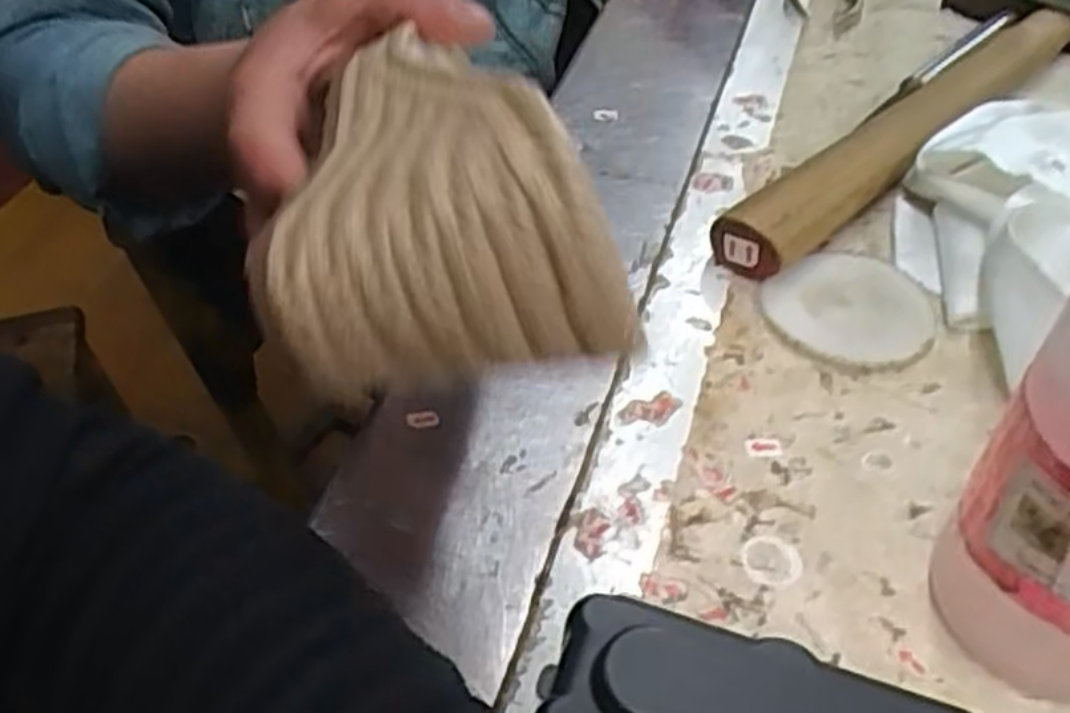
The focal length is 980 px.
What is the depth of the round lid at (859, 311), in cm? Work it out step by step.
Opposite edges: (759, 294), (937, 326)
Physical size ≈ 6.5 cm
Size in the image = √((937 - 759)² + (326 - 294)²) = 181 px
Depth = focal length · physical size / size in the image = 980 · 6.5 / 181 = 35.2 cm
